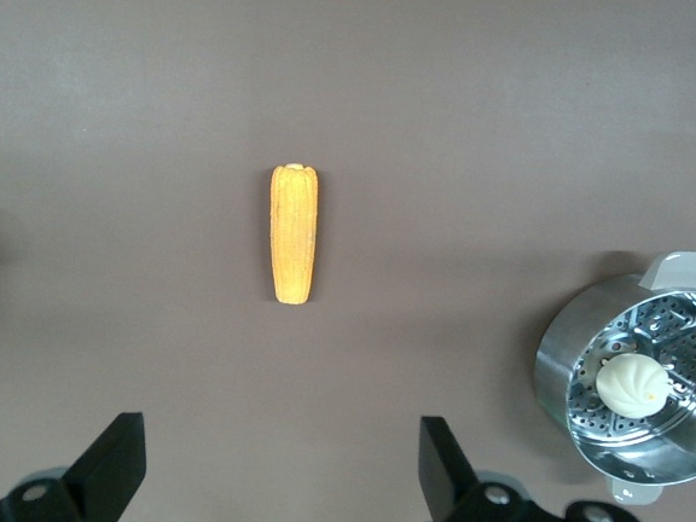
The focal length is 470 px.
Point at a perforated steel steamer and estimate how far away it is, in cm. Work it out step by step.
Position in the image: (654, 442)
Endpoints: (618, 277), (618, 499)
Size in the image = 499 - 277 = 222 px
Actual size: about 27.3 cm
Distance from the camera = focal length * actual size / size in the image = 470 * 27.3 / 222 = 57.8 cm
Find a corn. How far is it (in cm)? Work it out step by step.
Position in the image: (294, 181)
Endpoints: (294, 163), (294, 303)
Size in the image = 303 - 163 = 140 px
Actual size: about 15.6 cm
Distance from the camera = focal length * actual size / size in the image = 470 * 15.6 / 140 = 52.4 cm
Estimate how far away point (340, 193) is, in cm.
54.0
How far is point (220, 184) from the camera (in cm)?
53.3
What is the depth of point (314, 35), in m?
0.502
